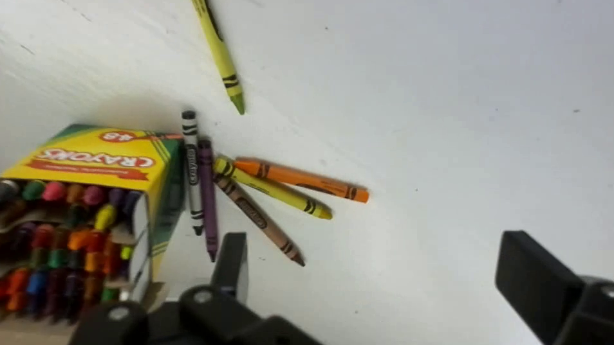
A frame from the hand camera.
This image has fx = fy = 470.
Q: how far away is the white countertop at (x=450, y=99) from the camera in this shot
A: ~29.4cm
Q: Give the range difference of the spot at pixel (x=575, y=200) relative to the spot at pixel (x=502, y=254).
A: ~16.4cm
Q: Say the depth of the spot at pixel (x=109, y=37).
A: ~27.3cm
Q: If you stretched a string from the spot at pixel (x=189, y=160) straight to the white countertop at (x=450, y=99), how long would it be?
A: ~16.6cm
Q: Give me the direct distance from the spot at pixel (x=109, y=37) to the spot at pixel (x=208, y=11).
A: ~6.1cm
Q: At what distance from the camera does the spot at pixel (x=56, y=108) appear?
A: ~28.9cm
